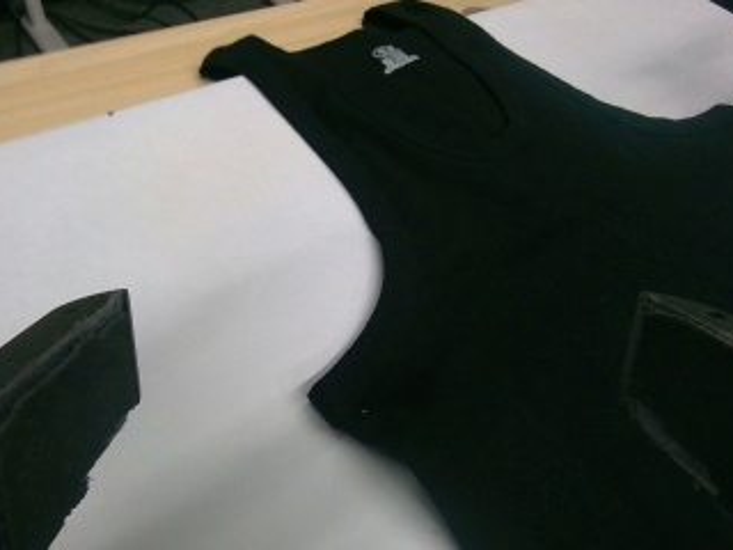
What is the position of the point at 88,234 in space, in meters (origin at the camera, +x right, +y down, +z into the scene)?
(-0.123, -0.018, 0.211)

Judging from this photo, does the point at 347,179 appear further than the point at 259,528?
Yes

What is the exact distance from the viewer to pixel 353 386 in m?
0.191

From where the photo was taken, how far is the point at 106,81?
0.301m

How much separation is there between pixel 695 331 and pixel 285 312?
0.518 feet

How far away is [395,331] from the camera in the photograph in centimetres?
21.3

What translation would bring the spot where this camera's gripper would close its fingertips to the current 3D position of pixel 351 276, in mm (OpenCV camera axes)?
(-9, -7, 116)

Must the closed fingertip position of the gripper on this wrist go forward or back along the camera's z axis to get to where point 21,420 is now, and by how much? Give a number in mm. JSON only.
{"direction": "back", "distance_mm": 57}

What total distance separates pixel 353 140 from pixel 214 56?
0.113m

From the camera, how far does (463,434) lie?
0.192 metres

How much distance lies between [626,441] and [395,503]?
4.01 inches

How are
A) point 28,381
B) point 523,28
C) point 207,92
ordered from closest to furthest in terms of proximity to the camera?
point 28,381, point 207,92, point 523,28

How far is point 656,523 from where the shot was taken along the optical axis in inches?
7.56

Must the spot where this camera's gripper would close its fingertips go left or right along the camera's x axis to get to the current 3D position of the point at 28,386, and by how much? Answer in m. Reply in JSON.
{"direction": "left", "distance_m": 0.044}

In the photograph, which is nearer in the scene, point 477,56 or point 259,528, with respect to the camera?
point 259,528

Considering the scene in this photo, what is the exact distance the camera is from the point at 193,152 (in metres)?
0.252

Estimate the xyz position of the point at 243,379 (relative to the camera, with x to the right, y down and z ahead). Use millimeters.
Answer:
(-48, 40, 190)

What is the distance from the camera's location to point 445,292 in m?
0.232

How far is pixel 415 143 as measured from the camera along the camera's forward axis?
11.39 inches

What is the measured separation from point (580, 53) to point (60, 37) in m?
1.413

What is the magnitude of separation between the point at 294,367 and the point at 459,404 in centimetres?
6.7

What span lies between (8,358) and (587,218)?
28.4 centimetres

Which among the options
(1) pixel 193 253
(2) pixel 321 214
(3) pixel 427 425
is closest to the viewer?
(3) pixel 427 425

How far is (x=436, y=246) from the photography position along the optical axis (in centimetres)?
24.7

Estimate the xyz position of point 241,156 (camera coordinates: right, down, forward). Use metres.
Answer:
(-0.066, -0.062, 0.259)

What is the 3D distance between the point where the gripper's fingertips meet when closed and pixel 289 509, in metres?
0.095

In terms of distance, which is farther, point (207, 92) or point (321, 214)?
point (207, 92)
